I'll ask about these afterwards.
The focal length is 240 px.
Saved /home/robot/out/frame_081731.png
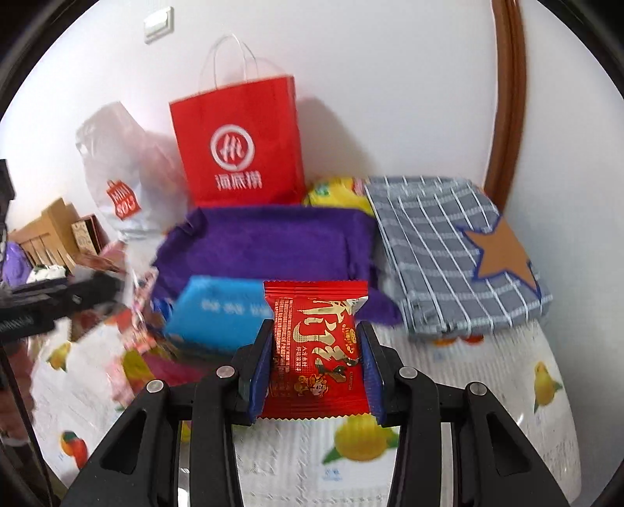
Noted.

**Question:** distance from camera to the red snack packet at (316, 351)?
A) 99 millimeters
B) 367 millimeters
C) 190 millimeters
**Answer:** A

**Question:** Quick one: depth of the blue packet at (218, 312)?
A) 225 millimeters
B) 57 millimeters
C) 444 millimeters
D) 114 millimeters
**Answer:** A

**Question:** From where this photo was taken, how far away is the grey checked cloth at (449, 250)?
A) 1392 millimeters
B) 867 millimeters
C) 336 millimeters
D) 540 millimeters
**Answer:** C

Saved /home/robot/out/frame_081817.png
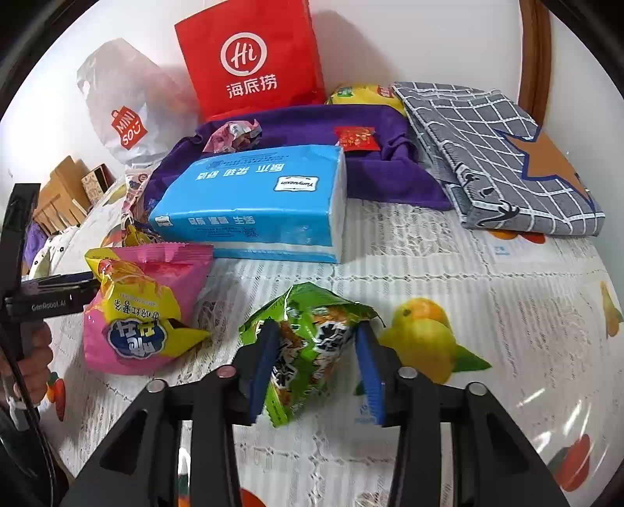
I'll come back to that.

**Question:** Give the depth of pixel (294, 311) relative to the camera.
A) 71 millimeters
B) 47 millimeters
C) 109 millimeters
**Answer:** C

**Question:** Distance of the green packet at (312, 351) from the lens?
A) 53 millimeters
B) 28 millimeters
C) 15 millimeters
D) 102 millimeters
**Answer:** D

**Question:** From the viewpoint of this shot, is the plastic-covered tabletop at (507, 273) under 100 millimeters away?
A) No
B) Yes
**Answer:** A

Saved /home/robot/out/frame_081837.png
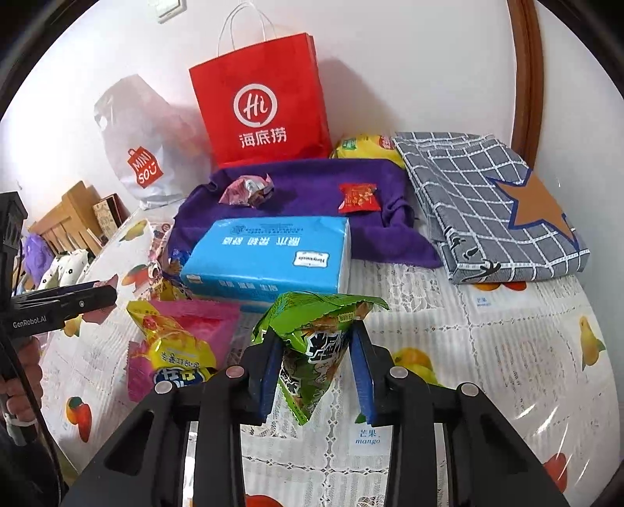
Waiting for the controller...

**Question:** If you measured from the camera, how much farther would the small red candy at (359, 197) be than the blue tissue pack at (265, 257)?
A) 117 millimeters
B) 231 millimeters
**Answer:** A

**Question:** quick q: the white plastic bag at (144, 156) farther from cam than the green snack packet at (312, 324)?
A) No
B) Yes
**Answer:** B

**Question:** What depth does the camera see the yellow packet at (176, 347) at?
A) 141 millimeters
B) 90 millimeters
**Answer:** A

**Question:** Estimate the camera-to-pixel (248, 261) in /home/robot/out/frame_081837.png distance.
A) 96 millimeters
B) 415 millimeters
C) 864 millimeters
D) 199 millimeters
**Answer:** D

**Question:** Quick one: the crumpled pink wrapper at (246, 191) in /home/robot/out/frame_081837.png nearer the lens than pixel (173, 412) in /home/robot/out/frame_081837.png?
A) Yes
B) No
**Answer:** B

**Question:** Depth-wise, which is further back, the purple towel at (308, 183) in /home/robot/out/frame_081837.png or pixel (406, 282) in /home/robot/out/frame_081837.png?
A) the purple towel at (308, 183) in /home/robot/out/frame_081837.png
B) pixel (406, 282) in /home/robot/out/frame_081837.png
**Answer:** A

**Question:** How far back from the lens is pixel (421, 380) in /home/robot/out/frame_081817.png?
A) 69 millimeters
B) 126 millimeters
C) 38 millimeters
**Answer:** A

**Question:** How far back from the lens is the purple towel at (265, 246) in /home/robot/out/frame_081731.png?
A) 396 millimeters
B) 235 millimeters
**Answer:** A

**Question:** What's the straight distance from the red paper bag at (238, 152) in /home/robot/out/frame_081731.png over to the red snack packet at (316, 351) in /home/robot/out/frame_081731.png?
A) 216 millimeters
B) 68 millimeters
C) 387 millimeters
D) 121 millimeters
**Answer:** C

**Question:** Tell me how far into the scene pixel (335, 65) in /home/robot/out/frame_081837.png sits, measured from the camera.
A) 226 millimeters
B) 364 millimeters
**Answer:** B

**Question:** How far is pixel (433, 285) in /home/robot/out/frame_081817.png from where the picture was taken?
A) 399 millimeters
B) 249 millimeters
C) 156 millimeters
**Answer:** C

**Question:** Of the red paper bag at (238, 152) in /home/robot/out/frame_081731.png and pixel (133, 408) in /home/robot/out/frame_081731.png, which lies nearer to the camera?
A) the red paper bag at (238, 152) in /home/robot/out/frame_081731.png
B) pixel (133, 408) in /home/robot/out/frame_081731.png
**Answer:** B

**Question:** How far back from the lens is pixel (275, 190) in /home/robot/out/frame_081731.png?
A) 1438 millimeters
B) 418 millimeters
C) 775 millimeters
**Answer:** B

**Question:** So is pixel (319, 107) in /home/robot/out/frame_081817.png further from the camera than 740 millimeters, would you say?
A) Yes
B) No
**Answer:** B

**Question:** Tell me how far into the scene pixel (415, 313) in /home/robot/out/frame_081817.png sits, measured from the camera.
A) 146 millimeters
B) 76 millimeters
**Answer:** A

